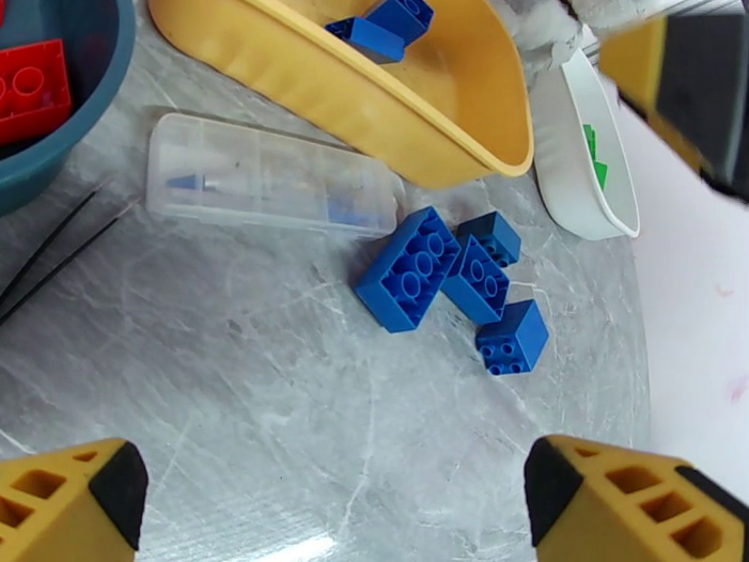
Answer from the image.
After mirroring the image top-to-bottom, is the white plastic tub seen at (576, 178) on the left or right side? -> Right
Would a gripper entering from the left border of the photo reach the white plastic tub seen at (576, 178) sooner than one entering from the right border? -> No
